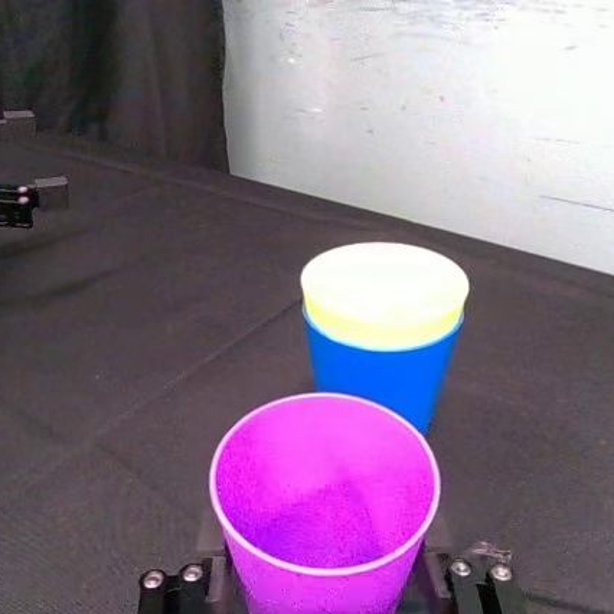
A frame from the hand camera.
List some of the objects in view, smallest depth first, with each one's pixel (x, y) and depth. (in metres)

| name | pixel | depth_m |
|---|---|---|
| yellow plastic cup | [372, 296] | 0.208 |
| blue plastic cup | [410, 382] | 0.210 |

